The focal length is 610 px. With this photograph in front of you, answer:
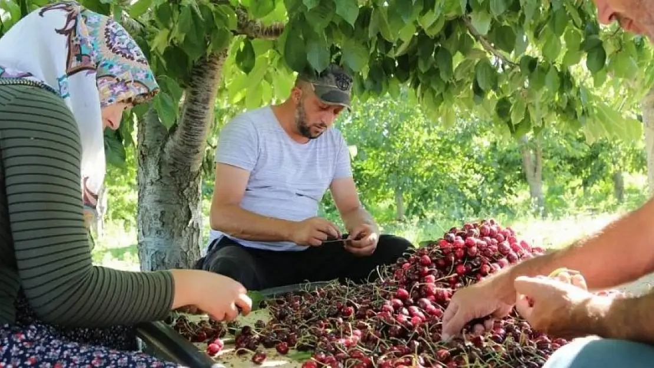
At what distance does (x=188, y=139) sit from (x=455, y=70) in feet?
4.36

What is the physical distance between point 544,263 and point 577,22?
1.16 m

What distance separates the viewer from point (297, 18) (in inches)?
79.4

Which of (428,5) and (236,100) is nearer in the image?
(428,5)

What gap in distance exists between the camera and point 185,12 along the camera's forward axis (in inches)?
81.8

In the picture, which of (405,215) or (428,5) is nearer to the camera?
(428,5)

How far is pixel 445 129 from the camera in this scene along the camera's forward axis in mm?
3664

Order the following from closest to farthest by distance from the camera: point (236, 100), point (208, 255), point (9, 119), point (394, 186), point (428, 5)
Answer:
1. point (9, 119)
2. point (428, 5)
3. point (208, 255)
4. point (236, 100)
5. point (394, 186)

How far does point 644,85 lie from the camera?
326cm

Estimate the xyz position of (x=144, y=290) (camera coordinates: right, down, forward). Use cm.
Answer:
(-43, 25, 144)

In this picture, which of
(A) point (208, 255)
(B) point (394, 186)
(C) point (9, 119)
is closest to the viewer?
(C) point (9, 119)

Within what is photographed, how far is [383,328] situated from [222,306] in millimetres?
514

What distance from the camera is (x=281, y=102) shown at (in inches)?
147

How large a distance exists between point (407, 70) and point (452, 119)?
1.95 feet

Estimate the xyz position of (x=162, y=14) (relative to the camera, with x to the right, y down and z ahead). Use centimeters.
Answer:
(-55, -57, 205)

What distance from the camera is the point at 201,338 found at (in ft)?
6.16

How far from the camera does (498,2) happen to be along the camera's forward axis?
2.01 meters

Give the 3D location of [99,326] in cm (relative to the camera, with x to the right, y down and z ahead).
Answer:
(-53, 33, 142)

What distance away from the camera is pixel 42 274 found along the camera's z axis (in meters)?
1.27

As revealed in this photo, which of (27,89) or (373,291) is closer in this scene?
(27,89)

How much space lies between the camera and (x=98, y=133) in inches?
59.5

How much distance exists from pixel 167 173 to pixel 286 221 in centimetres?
74

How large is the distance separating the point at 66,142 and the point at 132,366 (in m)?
0.50
